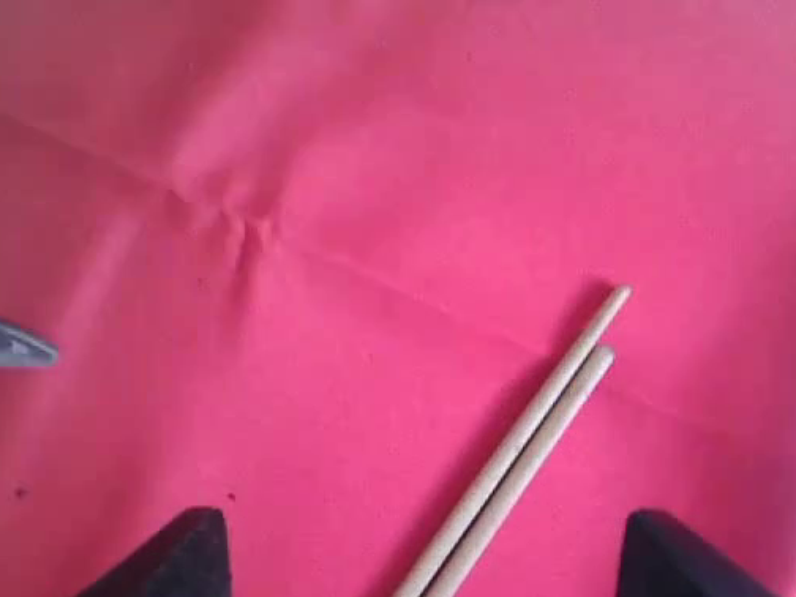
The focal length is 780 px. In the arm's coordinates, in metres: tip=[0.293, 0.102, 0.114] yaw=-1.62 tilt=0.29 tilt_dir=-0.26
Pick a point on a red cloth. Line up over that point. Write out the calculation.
Red cloth: at (307, 232)
Where the gripper would land: (393, 425)
Error right in the picture ≈ -0.028 m
Error up in the picture ≈ 0.060 m
Picture right, in the arm's axes = (cos(yaw), sin(yaw)) = (cos(-1.62), sin(-1.62)) = (-0.049, -0.999)
Picture up, in the arm's axes = (-sin(yaw), cos(yaw)) = (0.999, -0.049)
Move = error right * picture right + error up * picture up = -0.028 * (-0.049, -0.999) + 0.060 * (0.999, -0.049) = (0.061, 0.025) m
Goal = tip + move = (0.293, 0.102) + (0.061, 0.025) = (0.354, 0.127) m
Length of the move = sqrt(0.061^2 + 0.025^2) = 0.066 m
Lined up to begin with (within 0.02 m)? 0.066 >= 0.02, so no
